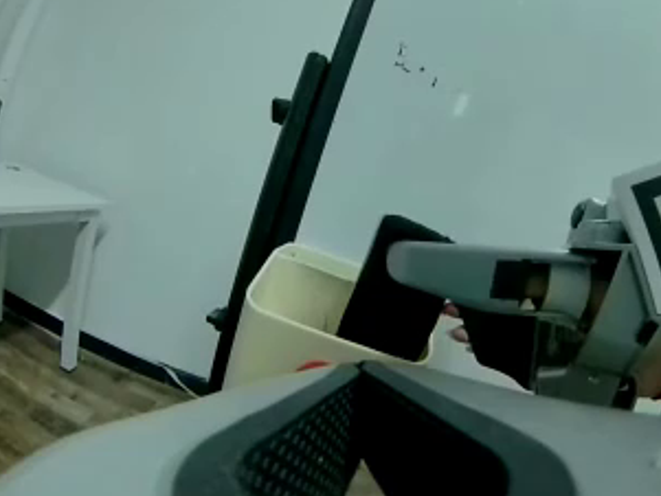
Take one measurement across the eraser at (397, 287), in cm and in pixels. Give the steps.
Physical size ≈ 5.4 cm
Edge pixels: (361, 273), (443, 305)
Apparent size = √((443 − 361)² + (305 − 273)²) = 88 px
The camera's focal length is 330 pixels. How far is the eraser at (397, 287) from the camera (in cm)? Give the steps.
Distance = focal length × physical size / apparent size = 330 × 5.4 / 88 = 20.3 cm
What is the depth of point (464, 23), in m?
0.28
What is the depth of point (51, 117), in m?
1.16
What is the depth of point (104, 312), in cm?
123.4
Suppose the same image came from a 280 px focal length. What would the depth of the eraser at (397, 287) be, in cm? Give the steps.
Distance = focal length × physical size / apparent size = 280 × 5.4 / 88 = 17.2 cm
